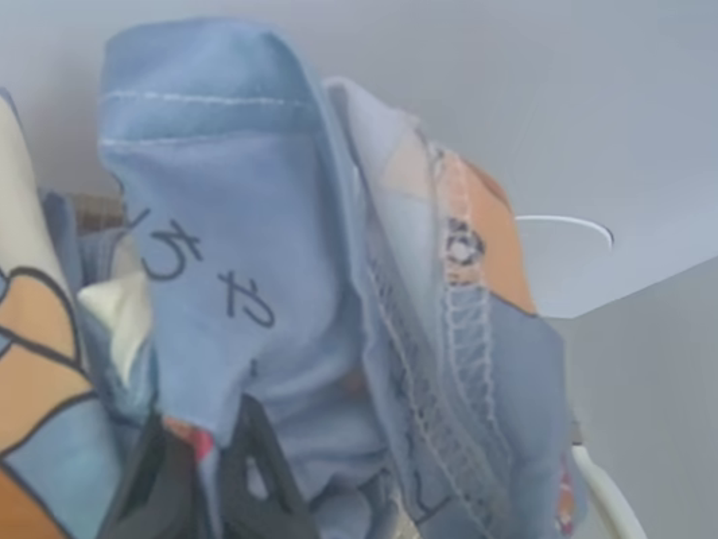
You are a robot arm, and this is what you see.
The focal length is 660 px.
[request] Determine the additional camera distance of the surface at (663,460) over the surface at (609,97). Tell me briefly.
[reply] The surface at (663,460) sits 0.225 m further back.
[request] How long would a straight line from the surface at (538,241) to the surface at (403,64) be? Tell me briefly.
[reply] About 0.168 m, straight-line.
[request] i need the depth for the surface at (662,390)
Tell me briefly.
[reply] Approximately 0.463 m.
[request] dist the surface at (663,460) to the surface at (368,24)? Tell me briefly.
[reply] They're about 0.373 m apart.
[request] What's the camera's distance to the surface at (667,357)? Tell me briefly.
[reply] About 0.475 m from the camera.
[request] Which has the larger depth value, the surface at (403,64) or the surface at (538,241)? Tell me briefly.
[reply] It would be the surface at (538,241).
